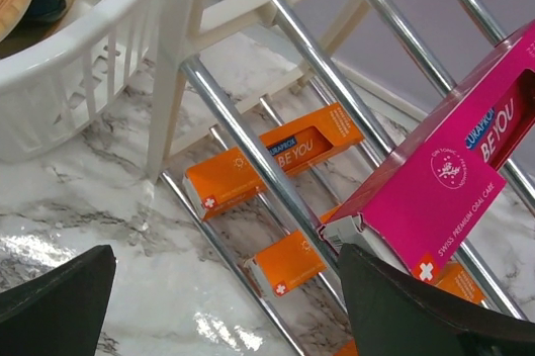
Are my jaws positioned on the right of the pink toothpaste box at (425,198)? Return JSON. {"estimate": false}
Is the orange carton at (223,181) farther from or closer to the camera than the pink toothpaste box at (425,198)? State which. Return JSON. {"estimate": "farther"}
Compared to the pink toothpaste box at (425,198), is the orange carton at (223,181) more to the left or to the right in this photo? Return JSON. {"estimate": "left"}
